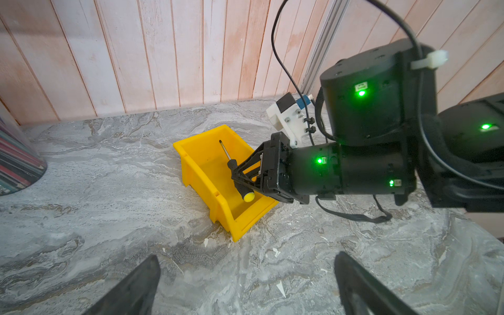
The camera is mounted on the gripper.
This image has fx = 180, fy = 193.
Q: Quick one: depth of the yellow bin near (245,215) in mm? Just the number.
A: 286
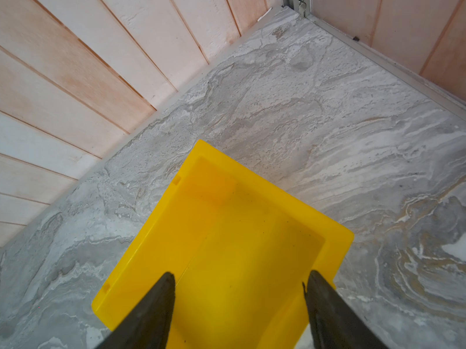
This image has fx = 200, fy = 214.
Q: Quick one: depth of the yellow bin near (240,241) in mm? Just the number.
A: 194
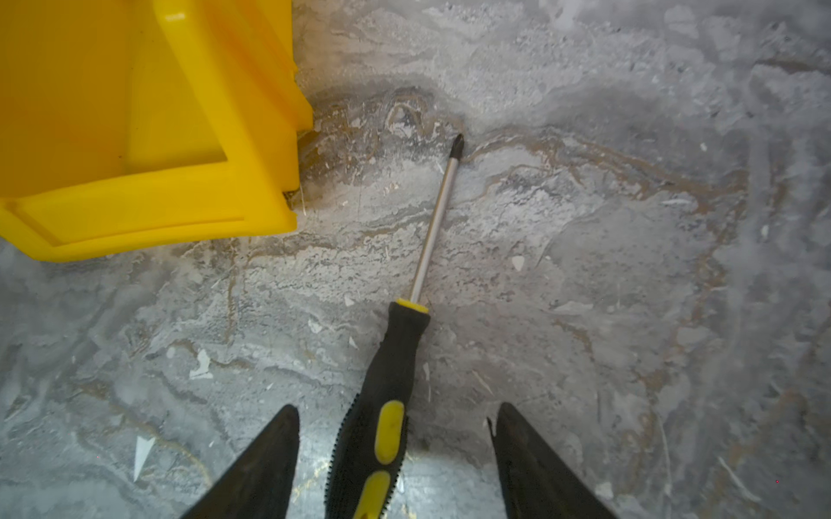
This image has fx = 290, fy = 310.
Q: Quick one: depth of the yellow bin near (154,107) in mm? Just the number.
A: 162
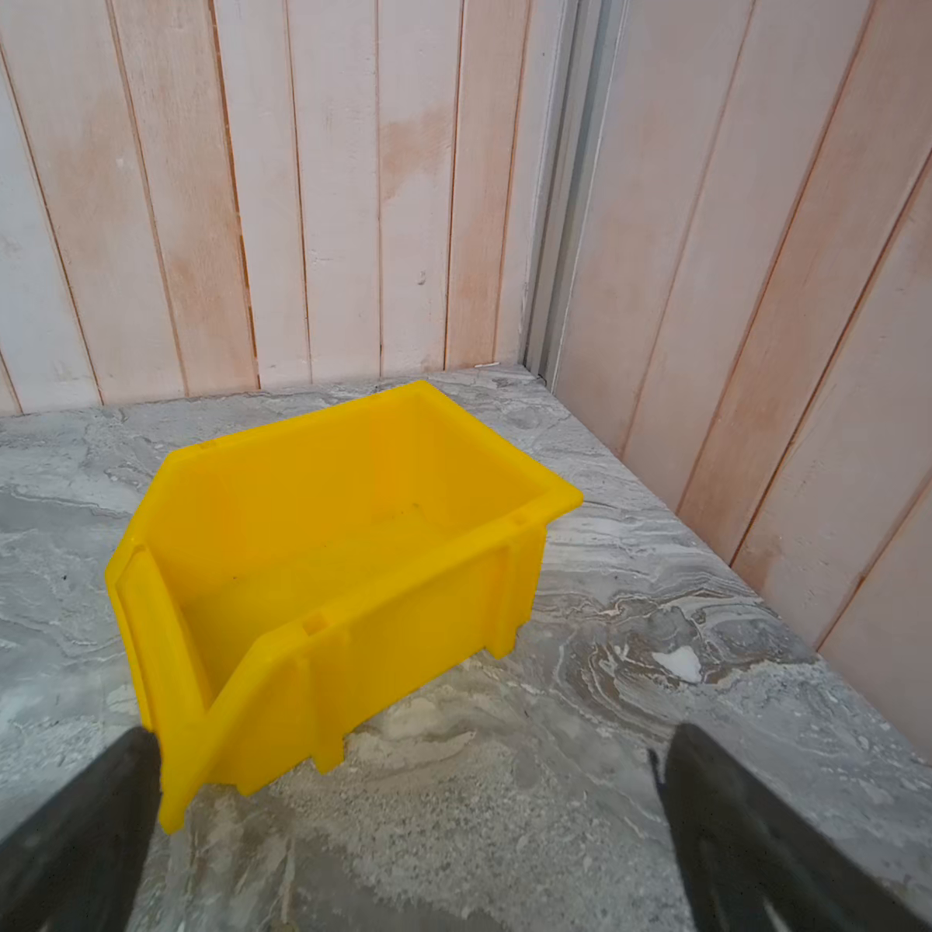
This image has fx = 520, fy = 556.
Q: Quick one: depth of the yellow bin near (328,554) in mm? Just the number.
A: 297
